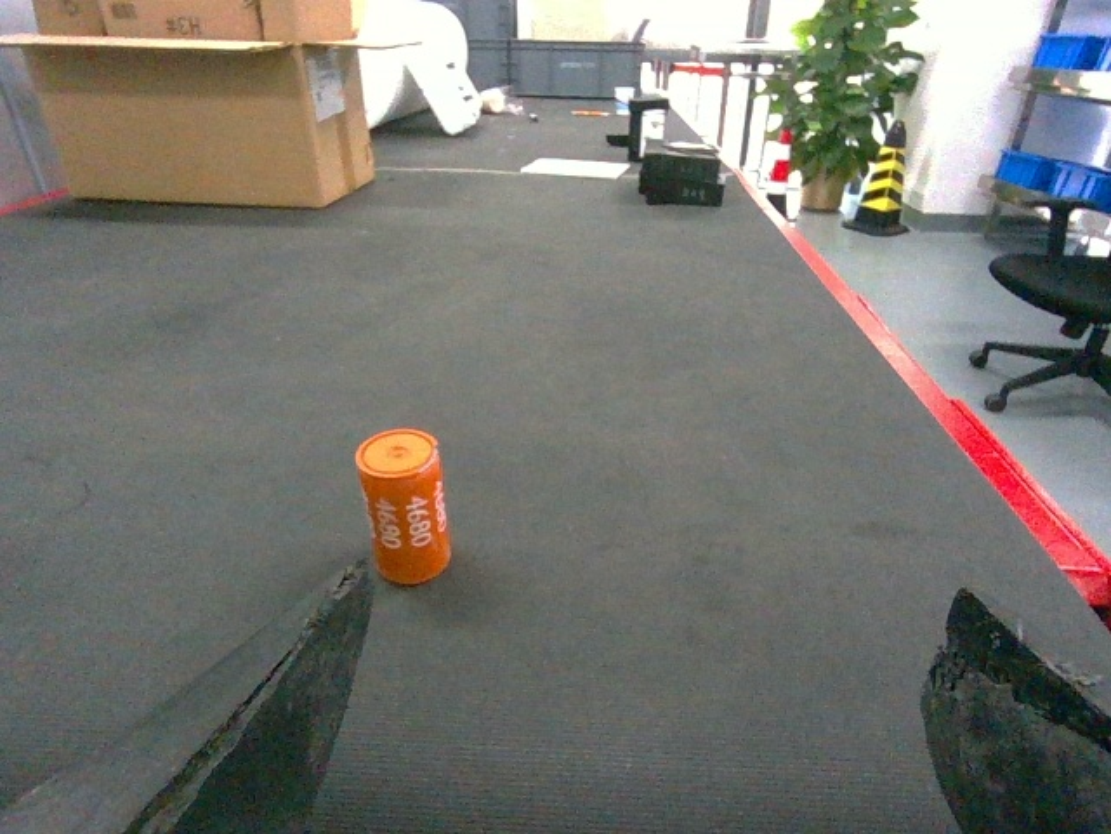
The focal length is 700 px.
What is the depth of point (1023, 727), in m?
0.080
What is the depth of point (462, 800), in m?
0.311
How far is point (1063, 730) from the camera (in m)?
0.074
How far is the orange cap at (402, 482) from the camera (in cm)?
41.3
